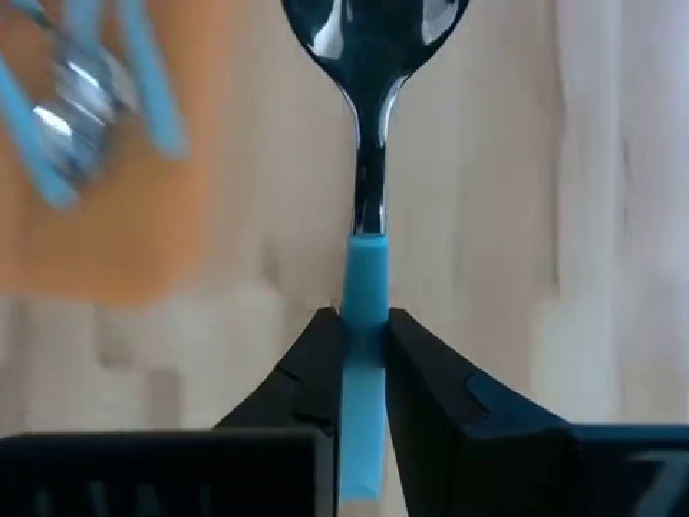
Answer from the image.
### What's the camera's distance to the spoon at x=373, y=29? Report lengths in m.
Approx. 0.091m.

### Compute the depth of the point at x=118, y=388 in camera coordinates. Report lengths in m.
Approx. 0.229m.

### What distance separates the point at x=22, y=417 from the camera? Report lengths in m.
Approx. 0.224m.

### Judging from the image, how far is the spoon at x=373, y=29 from the point at x=118, y=388? Report lengths in m.
Approx. 0.213m.

